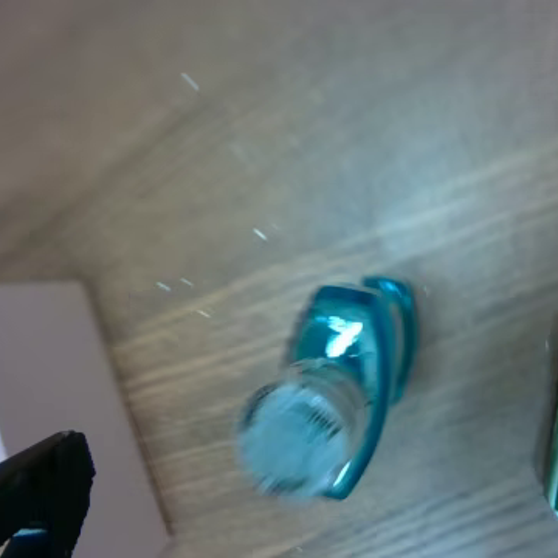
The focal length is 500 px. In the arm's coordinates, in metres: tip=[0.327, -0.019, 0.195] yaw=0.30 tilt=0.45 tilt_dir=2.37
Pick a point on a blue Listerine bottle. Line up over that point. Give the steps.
Blue Listerine bottle: pixel (315, 416)
Spot straight below the gripper: (359, 399)
Error right in the image: about -0.010 m
Error up in the image: about -0.001 m
Image right, in the arm's axes = (cos(yaw), sin(yaw)) = (cos(0.30), sin(0.30)) = (0.955, 0.296)
Image up, in the arm's axes = (-sin(yaw), cos(yaw)) = (-0.296, 0.955)
Move = error right * image right + error up * image up = -0.010 * (0.955, 0.296) + (-0.001) * (-0.296, 0.955) = (-0.009, -0.004) m
New position = tip + move = (0.327, -0.019) + (-0.009, -0.004) = (0.318, -0.023) m
Length of the move = sqrt((-0.009)^2 + (-0.004)^2) = 0.010 m
Lined up already (within 0.02 m)? 0.010 < 0.02, so yes
